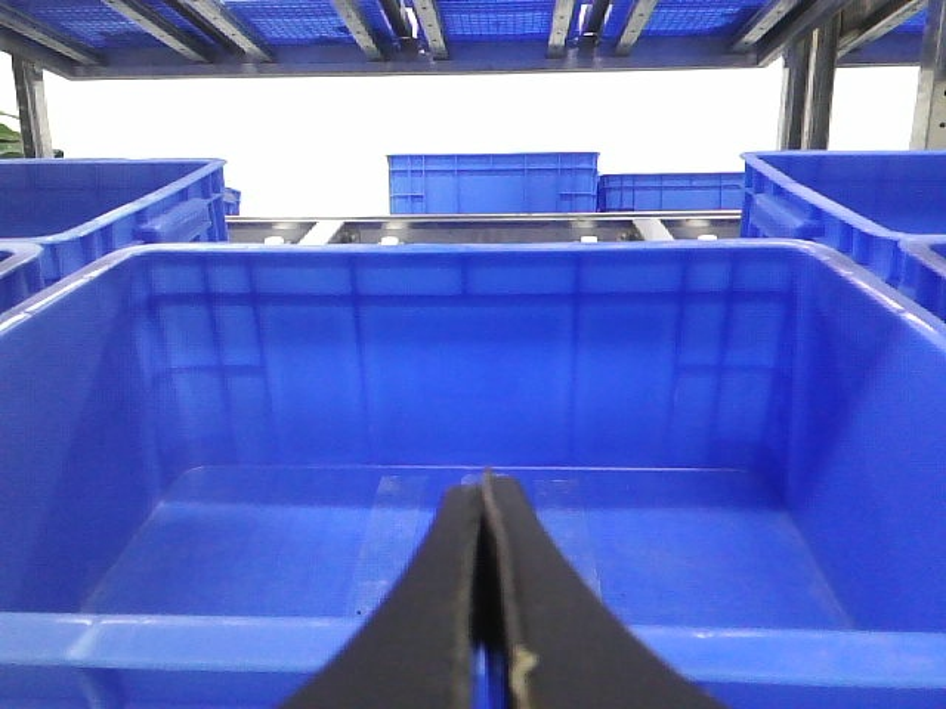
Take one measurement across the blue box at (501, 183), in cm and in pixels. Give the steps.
Real span ~ 42.0 cm
Endpoints: (391, 185), (596, 182)
Span in pixels = sqrt((596 - 391)**2 + (185 - 182)**2) = 205 px
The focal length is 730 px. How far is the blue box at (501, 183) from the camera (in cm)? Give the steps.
Distance = focal length * real span / span in pixels = 730 * 42.0 / 205 = 149.6 cm
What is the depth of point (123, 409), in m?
0.437
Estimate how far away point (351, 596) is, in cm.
40.6
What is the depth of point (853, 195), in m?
0.756
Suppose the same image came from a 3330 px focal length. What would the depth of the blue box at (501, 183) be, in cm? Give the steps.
Distance = focal length * real span / span in pixels = 3330 * 42.0 / 205 = 682.2 cm
